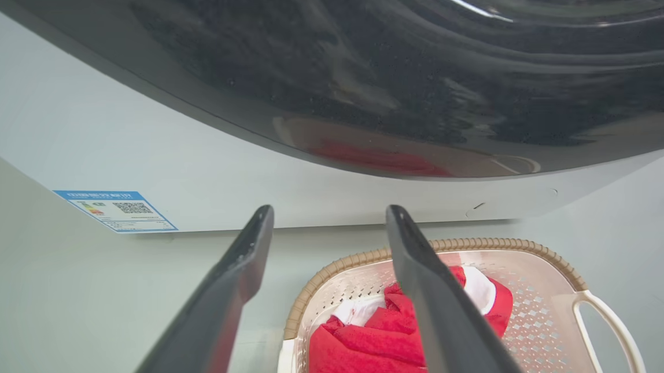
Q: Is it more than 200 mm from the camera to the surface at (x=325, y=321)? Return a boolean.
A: True
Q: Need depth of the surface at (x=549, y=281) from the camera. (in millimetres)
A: 252 mm
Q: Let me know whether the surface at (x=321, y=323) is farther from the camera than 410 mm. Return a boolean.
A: False
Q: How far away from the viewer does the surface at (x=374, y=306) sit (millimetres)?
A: 290 mm
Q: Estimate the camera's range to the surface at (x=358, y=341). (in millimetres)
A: 259 mm
